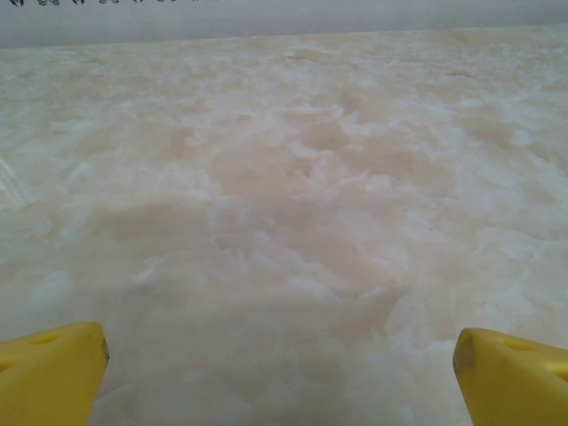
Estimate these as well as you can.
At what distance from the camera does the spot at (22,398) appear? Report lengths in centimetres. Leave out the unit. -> 6.6
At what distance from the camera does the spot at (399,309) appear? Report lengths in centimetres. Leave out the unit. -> 17.3
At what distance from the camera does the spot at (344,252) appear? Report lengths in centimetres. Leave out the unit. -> 19.7
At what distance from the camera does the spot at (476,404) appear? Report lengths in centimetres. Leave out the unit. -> 8.5
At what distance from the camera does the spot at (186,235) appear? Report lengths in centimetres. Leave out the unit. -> 20.4
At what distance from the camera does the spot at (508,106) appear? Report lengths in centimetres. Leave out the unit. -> 30.3
